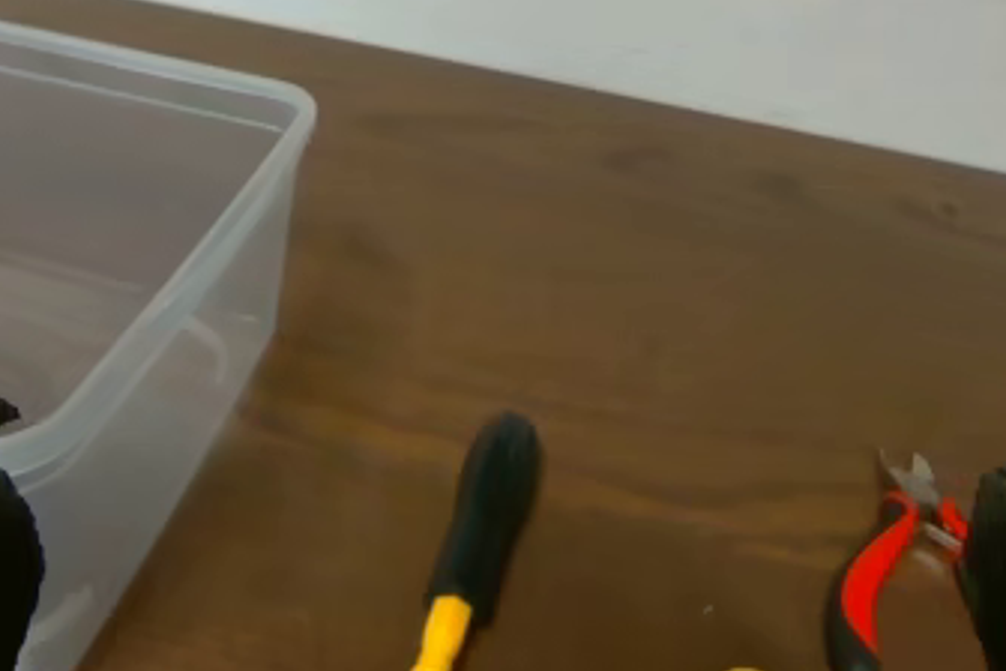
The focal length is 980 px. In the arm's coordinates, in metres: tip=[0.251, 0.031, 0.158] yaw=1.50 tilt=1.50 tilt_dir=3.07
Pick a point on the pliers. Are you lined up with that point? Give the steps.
Pliers: pixel (914, 513)
Spot straight below the gripper: below the image
Error right in the image: about 0.167 m
Error up in the image: about 0.178 m
Image right, in the arm's axes = (cos(yaw), sin(yaw)) = (cos(1.50), sin(1.50)) = (0.071, 0.997)
Image up, in the arm's axes = (-sin(yaw), cos(yaw)) = (-0.997, 0.071)
Move = error right * image right + error up * image up = 0.167 * (0.071, 0.997) + 0.178 * (-0.997, 0.071) = (-0.166, 0.179) m
New position = tip + move = (0.251, 0.031) + (-0.166, 0.179) = (0.085, 0.210) m
Length of the move = sqrt((-0.166)^2 + 0.179^2) = 0.244 m
Lined up (within 0.02 m)? 0.244 >= 0.02, so no
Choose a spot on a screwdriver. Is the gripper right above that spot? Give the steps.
Screwdriver: pixel (504, 456)
Spot straight below the gripper: below the image
Error right in the image: about 0.021 m
Error up in the image: about 0.176 m
Image right, in the arm's axes = (cos(yaw), sin(yaw)) = (cos(1.50), sin(1.50)) = (0.071, 0.997)
Image up, in the arm's axes = (-sin(yaw), cos(yaw)) = (-0.997, 0.071)
Move = error right * image right + error up * image up = 0.021 * (0.071, 0.997) + 0.176 * (-0.997, 0.071) = (-0.174, 0.033) m
New position = tip + move = (0.251, 0.031) + (-0.174, 0.033) = (0.077, 0.064) m
Length of the move = sqrt((-0.174)^2 + 0.033^2) = 0.177 m
Lined up (within 0.02 m)? 0.177 >= 0.02, so no
